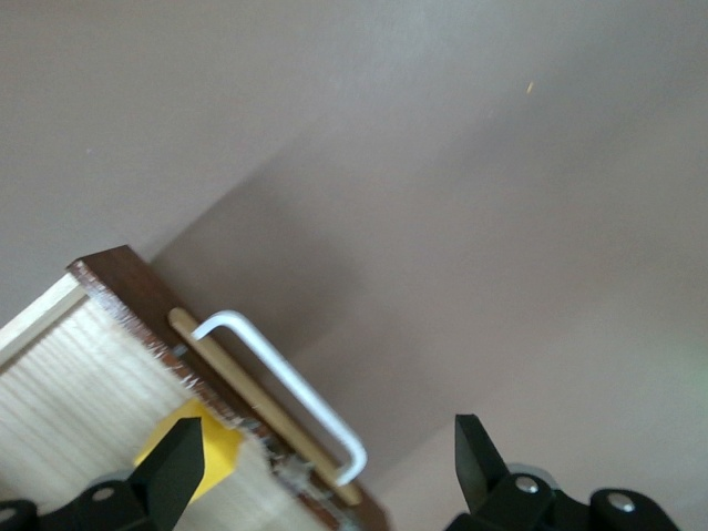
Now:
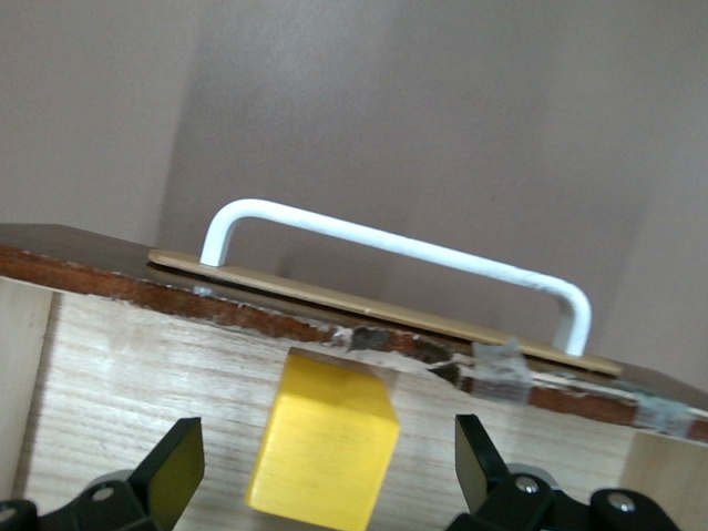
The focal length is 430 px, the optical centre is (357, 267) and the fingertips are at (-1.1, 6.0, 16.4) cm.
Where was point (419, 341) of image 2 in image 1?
[268, 440]
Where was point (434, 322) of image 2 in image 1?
[286, 427]
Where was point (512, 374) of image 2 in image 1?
[296, 481]
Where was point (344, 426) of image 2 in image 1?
[208, 453]
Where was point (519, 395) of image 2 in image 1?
[293, 491]
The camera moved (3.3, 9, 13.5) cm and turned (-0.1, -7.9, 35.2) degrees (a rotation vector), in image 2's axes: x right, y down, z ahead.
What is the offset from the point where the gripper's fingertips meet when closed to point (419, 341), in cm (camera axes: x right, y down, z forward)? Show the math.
Same point in image 1: (268, 440)
Lens distortion: small
With the camera's turn undone = (268, 440) rotated by (0.1, 7.9, -35.2) degrees = (440, 441)
Shift in y = 441 − 341 = 100 px
Pixels from centre = 441 − 267 = 174 px
Depth = (focal length × move down − pixels from centre × move ahead) ÷ shift = (430 × 9 − 174 × 13.5) ÷ 100 = (3870 − 2349) ÷ 100 = 1521 ÷ 100 = 15.2 cm
Right of the camera = (x − centre x) × depth ÷ focal length = (419 − 357) × 15.2 ÷ 430 = 2.2 cm
Down from the camera = (y − centre y) × depth ÷ focal length = (341 − 267) × 15.2 ÷ 430 = 2.6 cm
Offset = (right, down, depth) − fingertips = (2.2, 2.6, 15.2) − (-1.1, 6.0, 16.4) = (3.3, -3.4, -1.2) cm
Between the fingers? no
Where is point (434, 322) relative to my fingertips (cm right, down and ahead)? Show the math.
Same point in image 1: (286, 427)
Lens distortion: small
With the camera's turn undone = (286, 427) rotated by (0.1, 7.9, -35.2) degrees = (447, 421)
Shift in y = 421 − 322 = 99 px
Pixels from centre = 421 − 267 = 154 px
Depth = (focal length × move down − pixels from centre × move ahead) ÷ shift = (430 × 9 − 154 × 13.5) ÷ 99 = (3870 − 2079) ÷ 99 = 1791 ÷ 99 = 18.1 cm
Right of the camera = (x − centre x) × depth ÷ focal length = (434 − 357) × 18.1 ÷ 430 = 3.2 cm
Down from the camera = (y − centre y) × depth ÷ focal length = (322 − 267) × 18.1 ÷ 430 = 2.3 cm
Offset = (right, down, depth) − fingertips = (3.2, 2.3, 18.1) − (-1.1, 6.0, 16.4) = (4.3, -3.7, 1.7) cm
Between the fingers? no
